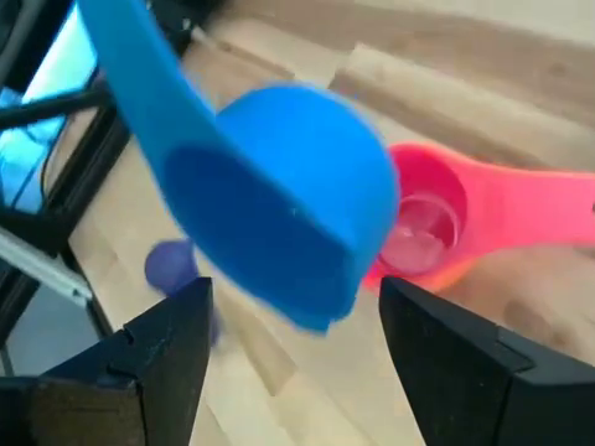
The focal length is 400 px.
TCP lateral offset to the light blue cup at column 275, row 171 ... left 7 millimetres
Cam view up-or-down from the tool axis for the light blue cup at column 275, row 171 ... up
